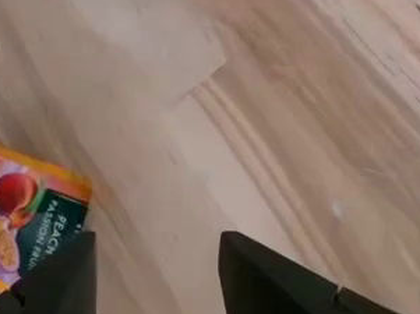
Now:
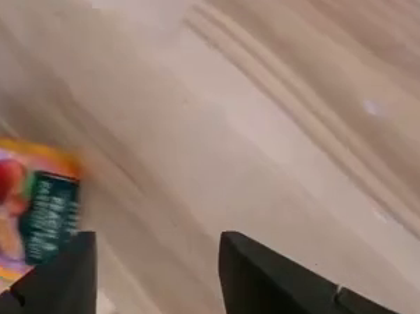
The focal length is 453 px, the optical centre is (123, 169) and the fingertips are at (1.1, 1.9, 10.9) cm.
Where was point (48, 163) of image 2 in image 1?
[60, 184]
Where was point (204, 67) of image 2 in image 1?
[199, 136]
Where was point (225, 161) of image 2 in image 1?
[200, 226]
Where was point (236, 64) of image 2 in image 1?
[228, 141]
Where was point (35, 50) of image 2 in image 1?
[50, 82]
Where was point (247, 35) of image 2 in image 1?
[243, 118]
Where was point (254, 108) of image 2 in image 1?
[235, 183]
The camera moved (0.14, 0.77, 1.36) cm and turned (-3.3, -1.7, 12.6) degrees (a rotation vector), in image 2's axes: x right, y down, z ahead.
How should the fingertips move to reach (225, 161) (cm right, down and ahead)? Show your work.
Match in image 1: (200, 226)
Lens distortion: small
Corrected for the turn = (200, 226) rotated by (3.3, 1.7, -12.6) degrees = (221, 180)
Disparity in y = 180 - 161 = 19 px
Pixels from centre = 180 - 169 = 11 px
Depth = (focal length * move down - pixels from centre * move ahead) / disparity = (453 * 0.77 - 11 * 1.36) / 19 = (348.81 - 14.96) / 19 = 333.85 / 19 = 17.6 cm
Right of the camera = (x - centre x) * depth / focal length = (225 - 123) * 17.6 / 453 = 4.0 cm
Down from the camera = (y - centre y) * depth / focal length = (161 - 169) * 17.6 / 453 = -0.3 cm
Offset = (right, down, depth) - fingertips = (4.0, -0.3, 17.6) - (1.1, 1.9, 10.9) = (2.9, -2.2, 6.7) cm
Between the fingers? no
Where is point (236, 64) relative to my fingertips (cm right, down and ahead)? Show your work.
Match in image 1: (228, 141)
Lens distortion: small
Corrected for the turn = (228, 141) rotated by (3.3, 1.7, -12.6) degrees = (231, 91)
Disparity in y = 91 - 64 = 27 px
Pixels from centre = 91 - 169 = -78 px
Depth = (focal length * move down - pixels from centre * move ahead) / disparity = (453 * 0.77 - (-78) * 1.36) / 27 = (348.81 - (-106.08)) / 27 = 454.89 / 27 = 16.8 cm
Right of the camera = (x - centre x) * depth / focal length = (236 - 123) * 16.8 / 453 = 4.2 cm
Down from the camera = (y - centre y) * depth / focal length = (64 - 169) * 16.8 / 453 = -3.9 cm
Offset = (right, down, depth) - fingertips = (4.2, -3.9, 16.8) - (1.1, 1.9, 10.9) = (3.1, -5.8, 5.9) cm
Between the fingers? no
